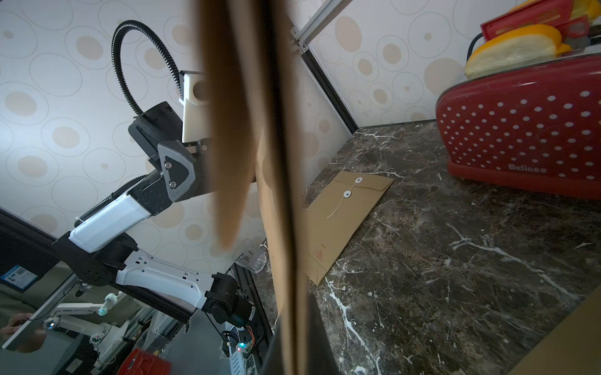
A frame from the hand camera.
Is it the case that the spot at 179,278 lies farther from the camera than the spot at 538,77?
Yes

Checking: how far is the spot at 548,252 from my camera right now? [centimeters] Number only.
28.7

What's the camera's distance to the spot at 192,233? [centimeters] Number only.
79.1

I want to know how far the spot at 181,49 is from the camera. [centimeters] Number only.
69.2

For this image, determine the depth of the spot at 270,353. [centimeters] Number only.
6.4

If I'm looking through this camera, how far away is the spot at 115,143? [centimeters] Number only.
65.8

How far apart, point to point, are the spot at 192,233 and the spot at 181,49? [centimeters] Number only.
59.8

